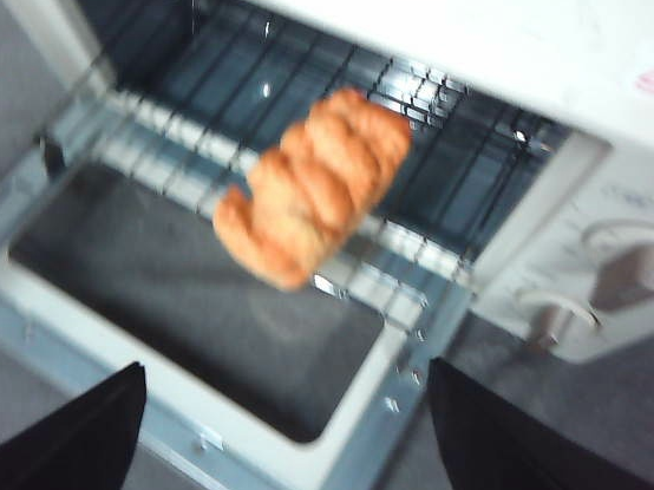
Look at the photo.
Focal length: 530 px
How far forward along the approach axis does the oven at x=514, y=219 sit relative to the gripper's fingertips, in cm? The oven at x=514, y=219 is 10.0 centimeters ahead.
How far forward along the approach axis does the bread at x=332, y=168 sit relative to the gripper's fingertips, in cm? The bread at x=332, y=168 is 14.1 centimeters ahead.
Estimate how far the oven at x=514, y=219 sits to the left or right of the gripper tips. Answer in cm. Roughly 9.1 centimeters right.
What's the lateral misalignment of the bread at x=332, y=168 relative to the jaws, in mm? Just about 21 millimeters right.
